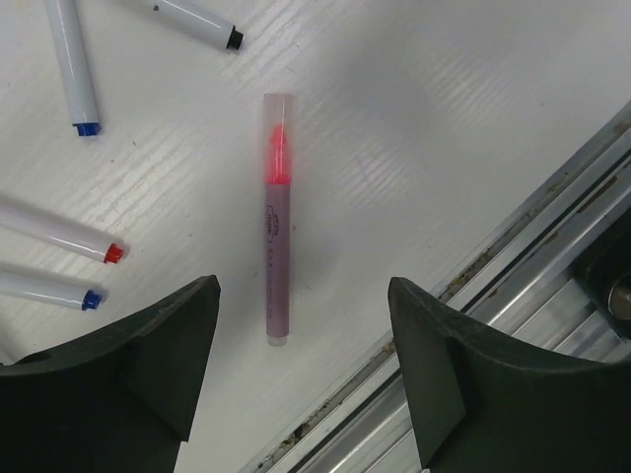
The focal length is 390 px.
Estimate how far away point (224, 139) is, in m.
0.172
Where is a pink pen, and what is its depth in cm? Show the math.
Pixel: (276, 256)
Opposite edges: (278, 93), (278, 346)
Size in the image = 346 − 93 = 253 px
Actual size ≈ 12.4 cm
Depth = focal length × actual size ÷ size in the image = 390 × 12.4 ÷ 253 = 19.1 cm
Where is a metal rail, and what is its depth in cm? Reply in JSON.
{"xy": [552, 256], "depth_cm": 21.8}
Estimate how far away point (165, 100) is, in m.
0.164
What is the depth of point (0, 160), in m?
0.159
